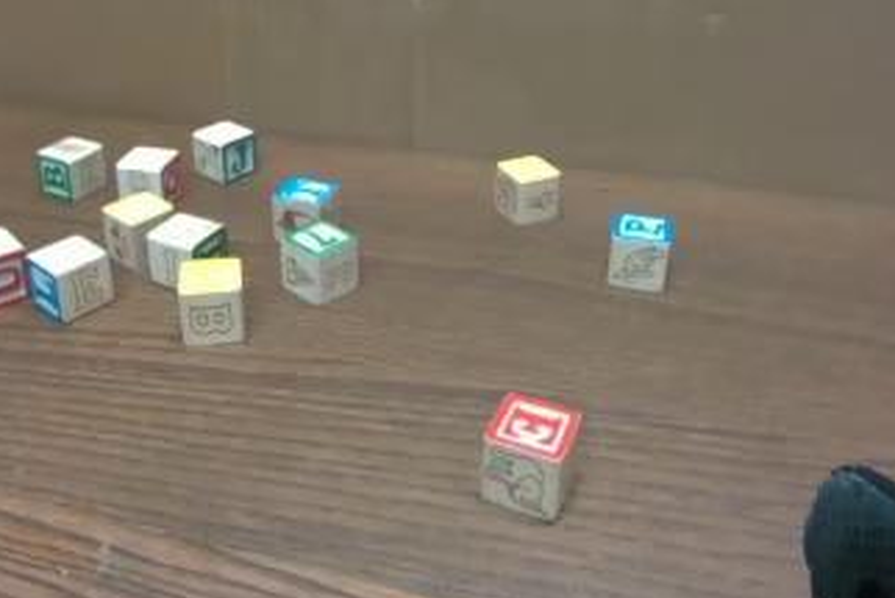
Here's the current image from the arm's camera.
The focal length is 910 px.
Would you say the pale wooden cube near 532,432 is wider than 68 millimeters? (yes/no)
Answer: no
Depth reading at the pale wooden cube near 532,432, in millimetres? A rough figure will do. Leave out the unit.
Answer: 333
